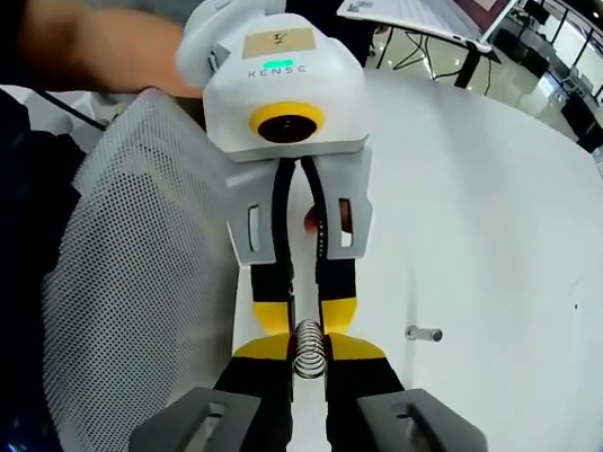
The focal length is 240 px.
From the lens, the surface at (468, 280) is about 23.5 centimetres away.
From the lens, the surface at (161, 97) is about 16.3 centimetres away.
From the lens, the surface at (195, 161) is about 22.0 centimetres away.
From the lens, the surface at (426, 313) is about 22.4 centimetres away.
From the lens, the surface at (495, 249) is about 24.7 centimetres away.
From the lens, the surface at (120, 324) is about 14.5 centimetres away.
